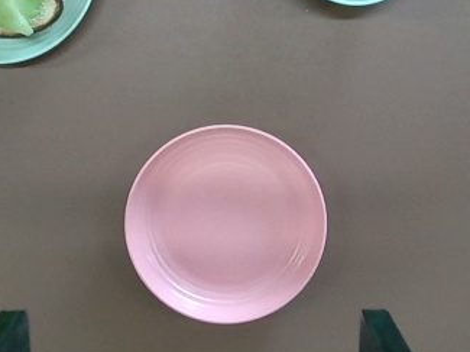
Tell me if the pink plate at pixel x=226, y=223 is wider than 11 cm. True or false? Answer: true
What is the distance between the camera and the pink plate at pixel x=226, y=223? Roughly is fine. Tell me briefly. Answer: Roughly 57 cm from the viewpoint.
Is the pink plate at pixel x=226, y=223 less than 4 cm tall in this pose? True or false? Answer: true
